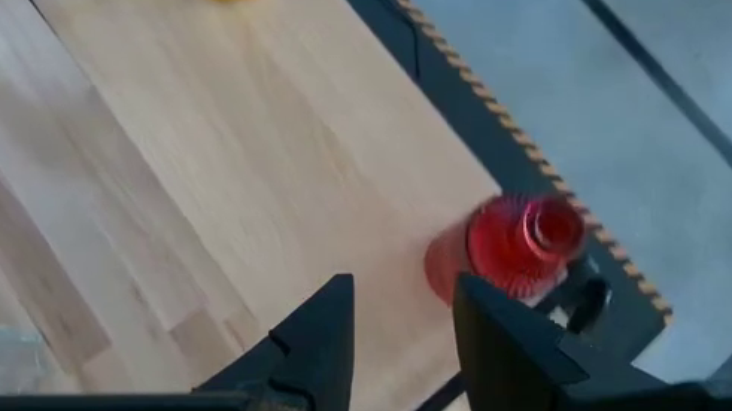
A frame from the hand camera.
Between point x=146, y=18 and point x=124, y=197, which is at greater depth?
Point x=124, y=197 is deeper.

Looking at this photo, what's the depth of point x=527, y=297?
I'd estimate 0.256 meters.

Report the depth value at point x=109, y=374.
0.417 meters or so.

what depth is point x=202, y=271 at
About 0.454 meters.

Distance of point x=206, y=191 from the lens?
Around 0.328 meters.

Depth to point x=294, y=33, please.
Looks like 0.370 meters.

